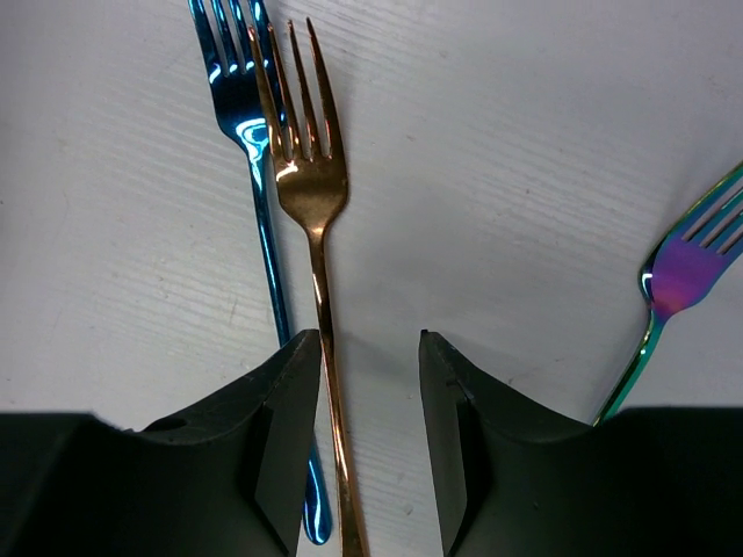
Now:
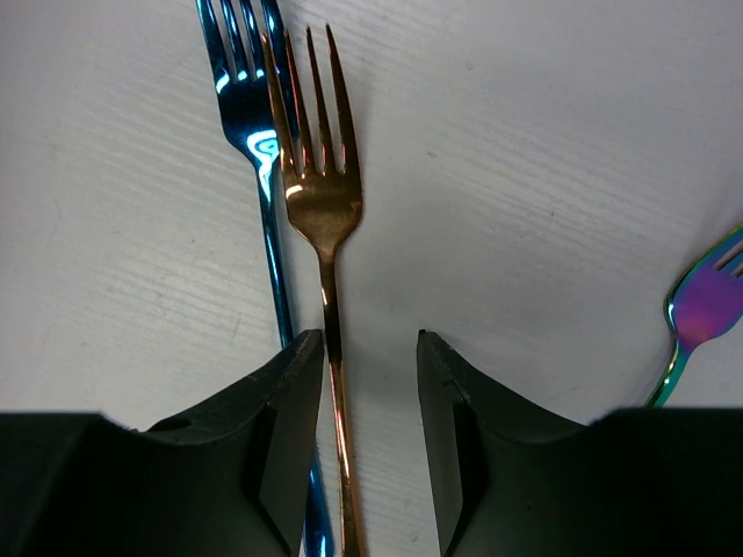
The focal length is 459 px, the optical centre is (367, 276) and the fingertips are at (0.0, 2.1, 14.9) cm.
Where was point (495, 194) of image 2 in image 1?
[473, 174]
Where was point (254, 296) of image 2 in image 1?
[250, 278]
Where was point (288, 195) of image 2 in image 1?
[278, 179]
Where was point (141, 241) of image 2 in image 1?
[143, 229]
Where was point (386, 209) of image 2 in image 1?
[370, 191]
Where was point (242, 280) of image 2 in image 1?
[237, 263]
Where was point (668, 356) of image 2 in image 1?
[643, 327]
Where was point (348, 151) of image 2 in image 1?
[333, 137]
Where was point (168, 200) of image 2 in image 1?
[168, 188]
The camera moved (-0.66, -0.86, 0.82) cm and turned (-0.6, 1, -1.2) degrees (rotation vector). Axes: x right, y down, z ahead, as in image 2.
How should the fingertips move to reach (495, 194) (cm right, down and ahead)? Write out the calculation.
In image 1: (473, 174)
Lens distortion: small
With the camera's turn undone = (473, 174) rotated by (0.6, -1, 1.2) degrees = (467, 172)
Shift in x = 467 - 495 = -28 px
Pixels from centre = 467 - 367 = 100 px
Depth = (focal length * move right - pixels from centre * move ahead) / shift = (459 * (-0.66) - 100 * 0.82) / (-28) = (-302.94 - 82) / (-28) = -384.94 / (-28) = 13.7 cm
Right of the camera = (x - centre x) * depth / focal length = (495 - 367) * 13.7 / 459 = 3.8 cm
Down from the camera = (y - centre y) * depth / focal length = (194 - 276) * 13.7 / 459 = -2.4 cm
Offset = (right, down, depth) - fingertips = (3.8, -2.4, 13.7) - (0.0, 2.1, 14.9) = (3.8, -4.5, -1.2) cm
If I closed now, would that point be between the fingertips? no
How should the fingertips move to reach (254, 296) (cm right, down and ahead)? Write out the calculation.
In image 1: (250, 278)
Lens distortion: small
With the camera's turn undone = (250, 278) rotated by (0.6, -1, 1.2) degrees = (241, 271)
Shift in y = 271 - 296 = -25 px
Pixels from centre = 271 - 276 = -5 px
Depth = (focal length * move down - pixels from centre * move ahead) / shift = (459 * (-0.86) - (-5) * 0.82) / (-25) = (-394.74 - (-4.1)) / (-25) = -390.64 / (-25) = 15.6 cm
Right of the camera = (x - centre x) * depth / focal length = (254 - 367) * 15.6 / 459 = -3.8 cm
Down from the camera = (y - centre y) * depth / focal length = (296 - 276) * 15.6 / 459 = 0.7 cm
Offset = (right, down, depth) - fingertips = (-3.8, 0.7, 15.6) - (0.0, 2.1, 14.9) = (-3.8, -1.4, 0.7) cm
If I closed now, would that point be between the fingertips? maybe
